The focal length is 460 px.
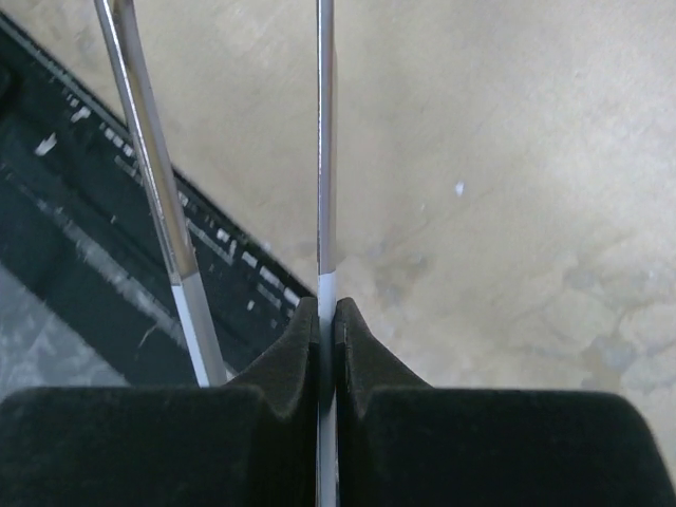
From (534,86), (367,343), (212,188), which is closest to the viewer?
(367,343)

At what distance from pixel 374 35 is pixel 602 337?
0.203 meters

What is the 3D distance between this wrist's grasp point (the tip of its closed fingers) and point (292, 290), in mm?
114

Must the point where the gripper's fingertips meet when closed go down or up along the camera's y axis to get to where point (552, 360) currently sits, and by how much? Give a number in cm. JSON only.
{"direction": "down", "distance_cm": 4.1}

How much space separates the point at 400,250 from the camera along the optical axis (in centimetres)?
25.3

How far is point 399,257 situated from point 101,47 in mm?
210

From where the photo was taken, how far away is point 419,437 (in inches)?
1.28

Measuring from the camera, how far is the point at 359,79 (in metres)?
0.247

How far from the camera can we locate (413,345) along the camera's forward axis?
258 mm

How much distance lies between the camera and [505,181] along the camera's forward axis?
0.798 feet

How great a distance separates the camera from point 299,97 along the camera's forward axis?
0.252m

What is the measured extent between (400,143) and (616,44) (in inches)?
4.62

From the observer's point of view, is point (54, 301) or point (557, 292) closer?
point (557, 292)

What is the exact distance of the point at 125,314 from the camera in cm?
26.7

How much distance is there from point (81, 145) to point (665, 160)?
32.0 centimetres

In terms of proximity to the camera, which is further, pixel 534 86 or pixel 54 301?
pixel 54 301

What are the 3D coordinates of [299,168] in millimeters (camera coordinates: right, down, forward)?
(-22, -47, 256)

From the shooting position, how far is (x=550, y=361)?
250 millimetres

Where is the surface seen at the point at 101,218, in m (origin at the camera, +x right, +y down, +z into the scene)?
(-0.140, -0.021, 0.267)

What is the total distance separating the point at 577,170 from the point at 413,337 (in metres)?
0.124

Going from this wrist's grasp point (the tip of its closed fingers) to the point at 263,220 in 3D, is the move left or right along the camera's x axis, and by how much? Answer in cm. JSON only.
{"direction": "left", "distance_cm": 4.0}

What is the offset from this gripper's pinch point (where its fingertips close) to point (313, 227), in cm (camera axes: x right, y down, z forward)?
(-1.1, -3.2, 10.9)

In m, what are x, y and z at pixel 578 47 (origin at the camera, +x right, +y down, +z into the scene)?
(0.122, -0.105, 0.232)

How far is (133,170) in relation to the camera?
26.3 cm

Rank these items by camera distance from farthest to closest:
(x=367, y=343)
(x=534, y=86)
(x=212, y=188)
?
(x=212, y=188) > (x=534, y=86) > (x=367, y=343)

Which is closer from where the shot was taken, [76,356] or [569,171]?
[569,171]

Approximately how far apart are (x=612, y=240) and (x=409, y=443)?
0.250m
